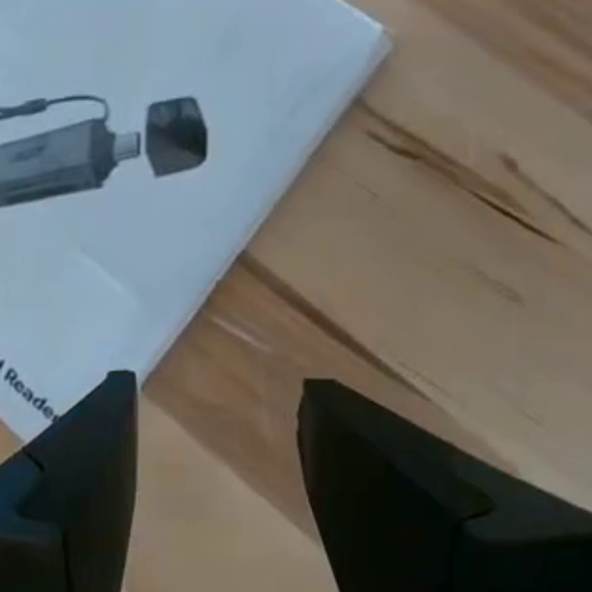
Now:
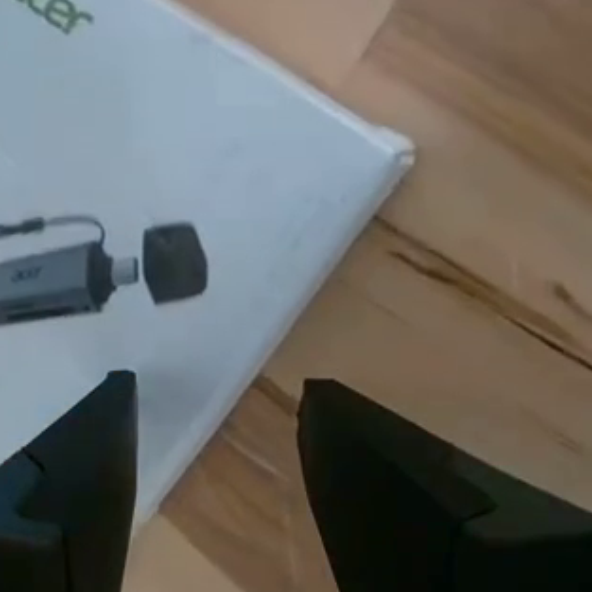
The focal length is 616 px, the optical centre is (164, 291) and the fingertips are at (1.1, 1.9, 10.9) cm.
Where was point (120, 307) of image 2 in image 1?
[120, 182]
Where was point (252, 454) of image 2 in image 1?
[232, 327]
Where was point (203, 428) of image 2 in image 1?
[187, 307]
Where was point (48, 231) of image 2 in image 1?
[50, 111]
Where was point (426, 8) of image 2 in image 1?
out of view
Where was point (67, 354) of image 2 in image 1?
[61, 237]
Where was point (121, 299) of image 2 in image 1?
[122, 174]
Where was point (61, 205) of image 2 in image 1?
[62, 85]
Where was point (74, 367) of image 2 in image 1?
[68, 250]
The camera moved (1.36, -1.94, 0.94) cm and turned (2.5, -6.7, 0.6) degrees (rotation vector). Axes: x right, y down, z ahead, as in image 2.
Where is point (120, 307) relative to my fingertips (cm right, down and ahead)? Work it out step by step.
In image 1: (120, 182)
Lens distortion: small
With the camera's turn undone = (120, 182) rotated by (-2.5, 6.7, -0.6) degrees = (191, 210)
Disparity in y = 210 - 307 = -97 px
Pixels from centre = 210 - 291 = -81 px
Depth = (focal length * move down - pixels from centre * move ahead) / disparity = (616 * (-1.94) - (-81) * 0.94) / (-97) = (-1195.04 - (-76.14)) / (-97) = -1118.9 / (-97) = 11.5 cm
Right of the camera = (x - centre x) * depth / focal length = (120 - 164) * 11.5 / 616 = -0.8 cm
Down from the camera = (y - centre y) * depth / focal length = (307 - 291) * 11.5 / 616 = 0.3 cm
Offset = (right, down, depth) - fingertips = (-0.8, 0.3, 11.5) - (1.1, 1.9, 10.9) = (-1.9, -1.6, 0.6) cm
If I closed now, would that point be between the fingertips? maybe
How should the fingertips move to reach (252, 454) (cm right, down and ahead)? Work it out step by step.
In image 1: (232, 327)
Lens distortion: small
With the camera's turn undone = (232, 327) rotated by (-2.5, 6.7, -0.6) degrees = (307, 354)
Disparity in y = 354 - 454 = -100 px
Pixels from centre = 354 - 291 = 63 px
Depth = (focal length * move down - pixels from centre * move ahead) / disparity = (616 * (-1.94) - 63 * 0.94) / (-100) = (-1195.04 - 59.22) / (-100) = -1254.26 / (-100) = 12.5 cm
Right of the camera = (x - centre x) * depth / focal length = (252 - 164) * 12.5 / 616 = 1.8 cm
Down from the camera = (y - centre y) * depth / focal length = (454 - 291) * 12.5 / 616 = 3.3 cm
Offset = (right, down, depth) - fingertips = (1.8, 3.3, 12.5) - (1.1, 1.9, 10.9) = (0.7, 1.4, 1.6) cm
If I closed now, would that point be between the fingertips? no
